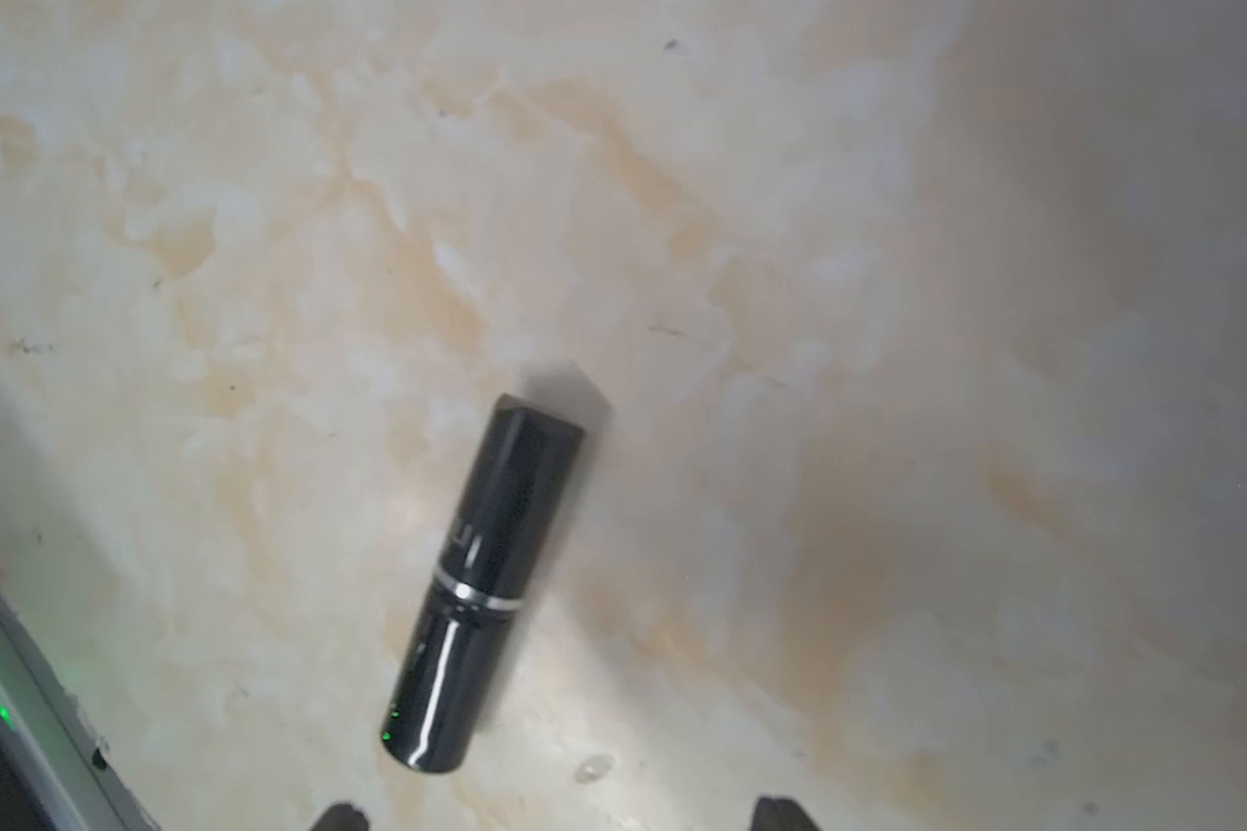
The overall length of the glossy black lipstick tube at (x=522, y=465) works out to 7.6 centimeters.
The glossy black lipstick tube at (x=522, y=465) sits 13.5 centimeters from the camera.
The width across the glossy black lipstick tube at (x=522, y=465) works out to 1.9 centimeters.
